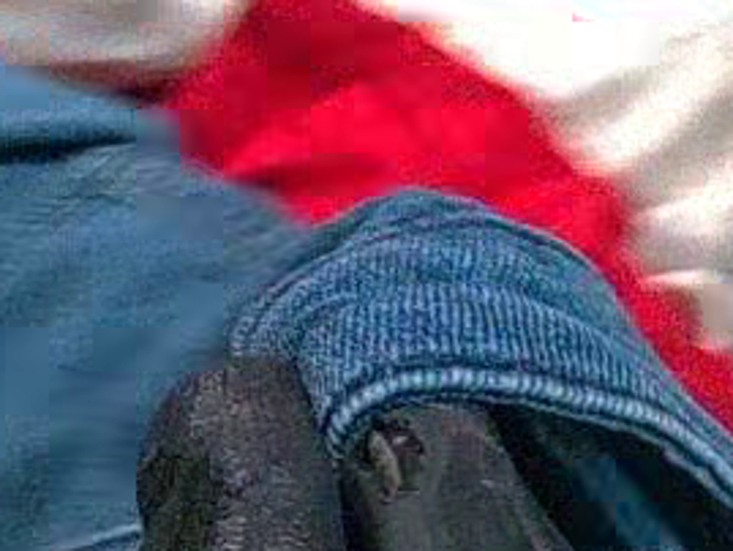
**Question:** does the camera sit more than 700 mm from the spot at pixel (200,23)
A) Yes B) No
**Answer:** B

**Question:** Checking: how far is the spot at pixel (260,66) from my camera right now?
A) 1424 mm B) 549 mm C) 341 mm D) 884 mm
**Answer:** C

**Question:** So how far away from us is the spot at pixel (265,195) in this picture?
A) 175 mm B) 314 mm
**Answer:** B

